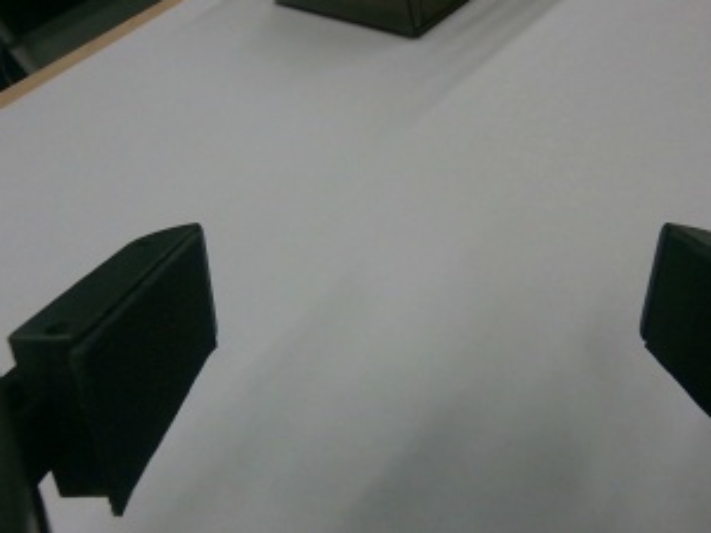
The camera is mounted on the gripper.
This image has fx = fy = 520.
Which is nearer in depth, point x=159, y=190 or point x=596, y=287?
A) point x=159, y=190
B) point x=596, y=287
B)

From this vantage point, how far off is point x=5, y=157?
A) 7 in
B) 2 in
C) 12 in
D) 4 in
C)

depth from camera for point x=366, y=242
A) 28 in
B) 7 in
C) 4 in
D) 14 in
B)

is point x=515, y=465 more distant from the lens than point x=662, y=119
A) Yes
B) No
B)

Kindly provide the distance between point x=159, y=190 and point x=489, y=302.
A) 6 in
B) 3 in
A)

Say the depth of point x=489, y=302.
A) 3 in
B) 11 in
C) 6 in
C)

